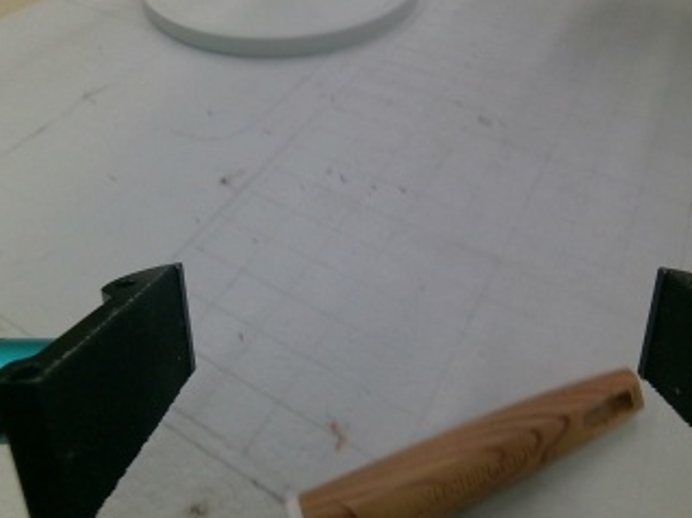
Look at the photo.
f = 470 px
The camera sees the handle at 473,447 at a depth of 14 centimeters.
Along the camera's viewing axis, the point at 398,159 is 25 centimeters out.
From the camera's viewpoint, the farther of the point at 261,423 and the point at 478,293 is the point at 478,293.
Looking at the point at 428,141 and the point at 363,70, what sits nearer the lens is the point at 428,141.
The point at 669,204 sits 22 centimeters from the camera.
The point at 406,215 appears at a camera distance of 22 centimeters.
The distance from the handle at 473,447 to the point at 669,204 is 17 centimeters.
